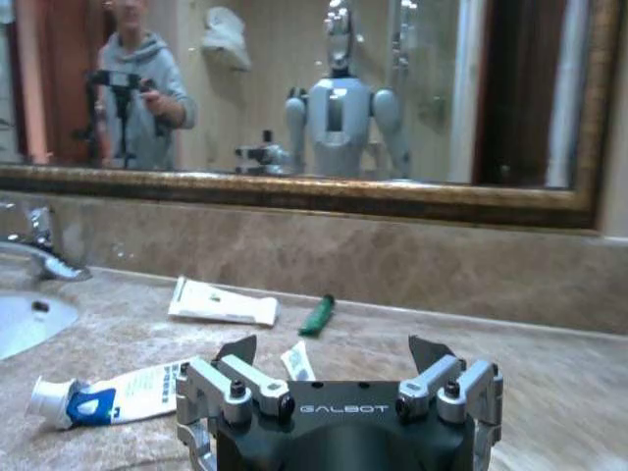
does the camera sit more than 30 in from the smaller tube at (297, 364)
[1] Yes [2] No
2

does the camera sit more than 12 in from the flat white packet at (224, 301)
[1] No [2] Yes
2

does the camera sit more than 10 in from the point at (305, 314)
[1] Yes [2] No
1

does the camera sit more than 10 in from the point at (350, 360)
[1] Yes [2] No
1

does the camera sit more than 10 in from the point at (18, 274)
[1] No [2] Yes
2

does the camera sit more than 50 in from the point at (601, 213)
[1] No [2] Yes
1

